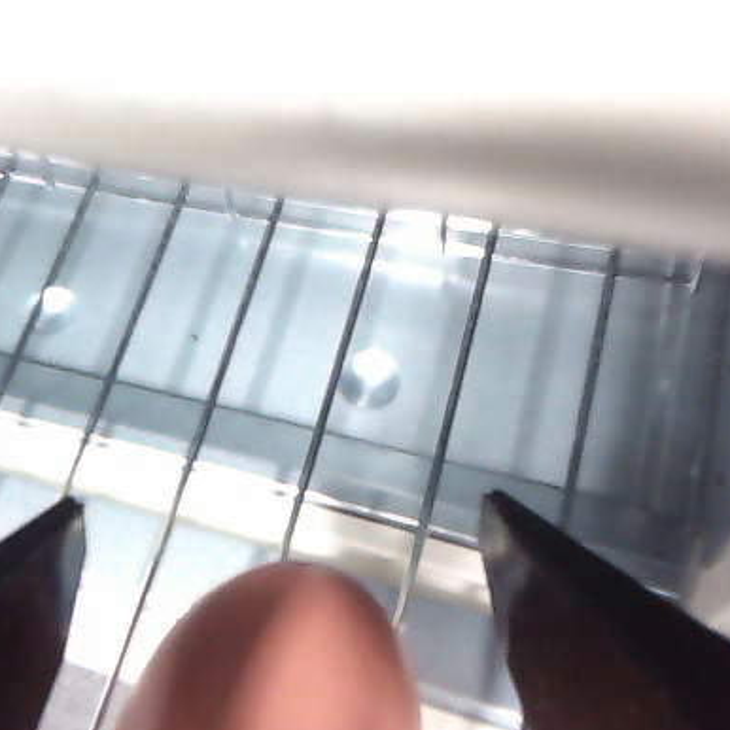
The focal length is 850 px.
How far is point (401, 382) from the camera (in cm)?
22.6
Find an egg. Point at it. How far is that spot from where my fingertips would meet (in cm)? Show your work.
Where the fingertips would meet: pixel (288, 521), depth ~ 12.3 cm
Egg: pixel (267, 681), depth ~ 12.8 cm
Ahead = object depth - fingertip depth = 12.8 - 12.3 = 0.5 cm
Right of the fingertips ~ -0.3 cm
Down from the fingertips ~ 2.5 cm
Straight-line distance = sqrt(ahead**2 + right**2 + down**2) = sqrt(0.5**2 + (-0.3)**2 + 2.5**2) = 2.6 cm
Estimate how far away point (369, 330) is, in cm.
23.5
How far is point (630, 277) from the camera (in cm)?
23.1
